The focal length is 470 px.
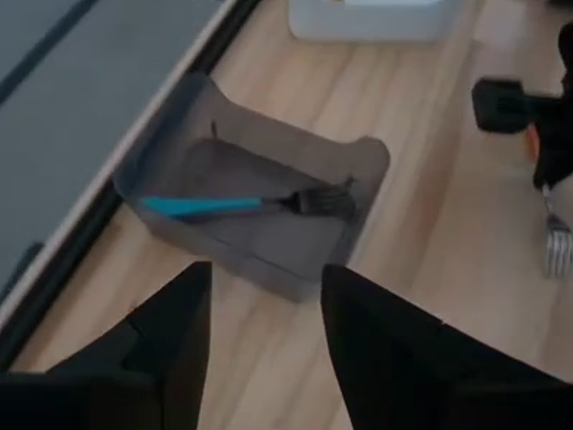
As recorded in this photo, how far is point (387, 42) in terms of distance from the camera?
0.550 metres

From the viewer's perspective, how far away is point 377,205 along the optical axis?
1.490ft

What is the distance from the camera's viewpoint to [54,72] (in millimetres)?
1558

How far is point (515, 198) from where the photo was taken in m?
0.466

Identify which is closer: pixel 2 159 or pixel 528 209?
pixel 528 209

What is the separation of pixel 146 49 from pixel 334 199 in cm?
142.8

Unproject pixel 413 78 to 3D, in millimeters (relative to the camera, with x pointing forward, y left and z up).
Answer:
(527, -137, 150)

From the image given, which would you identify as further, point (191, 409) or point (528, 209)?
point (528, 209)

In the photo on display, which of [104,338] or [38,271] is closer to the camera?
[104,338]

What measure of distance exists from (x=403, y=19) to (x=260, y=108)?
0.615 feet

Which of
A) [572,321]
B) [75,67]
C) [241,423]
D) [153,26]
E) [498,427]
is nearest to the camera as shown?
[498,427]

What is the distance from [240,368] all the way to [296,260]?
0.346 ft

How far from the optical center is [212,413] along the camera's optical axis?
1.183 feet

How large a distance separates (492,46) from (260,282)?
38.5cm

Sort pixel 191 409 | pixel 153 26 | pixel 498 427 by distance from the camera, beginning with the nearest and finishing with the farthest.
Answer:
pixel 498 427
pixel 191 409
pixel 153 26

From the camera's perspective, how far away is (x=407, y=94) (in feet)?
1.694

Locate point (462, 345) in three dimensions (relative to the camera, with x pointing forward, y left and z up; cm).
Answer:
(7.1, -2.5, -1.9)

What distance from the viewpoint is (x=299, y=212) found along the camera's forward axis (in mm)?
443

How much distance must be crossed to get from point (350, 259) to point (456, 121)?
196 millimetres

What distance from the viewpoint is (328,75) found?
523 millimetres

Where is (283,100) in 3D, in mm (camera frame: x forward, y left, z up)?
(505, 4, 124)

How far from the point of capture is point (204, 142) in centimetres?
47.1
